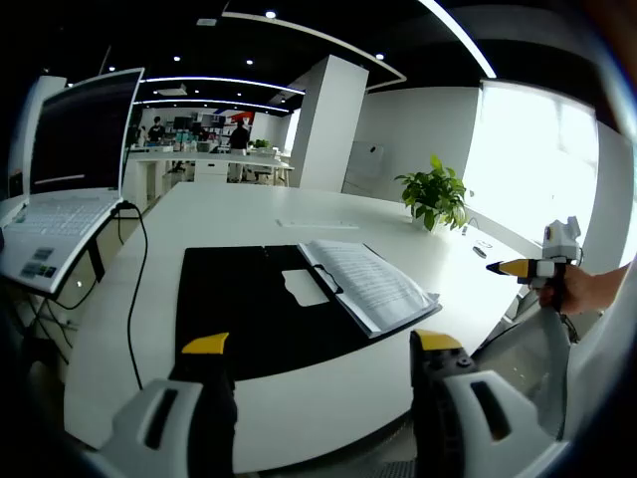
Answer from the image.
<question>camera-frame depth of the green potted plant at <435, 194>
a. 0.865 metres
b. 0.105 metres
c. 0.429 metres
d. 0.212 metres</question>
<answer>a.</answer>
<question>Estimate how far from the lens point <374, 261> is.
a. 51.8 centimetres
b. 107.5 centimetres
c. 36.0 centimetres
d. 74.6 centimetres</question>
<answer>a.</answer>
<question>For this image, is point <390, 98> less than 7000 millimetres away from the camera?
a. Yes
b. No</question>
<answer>a.</answer>
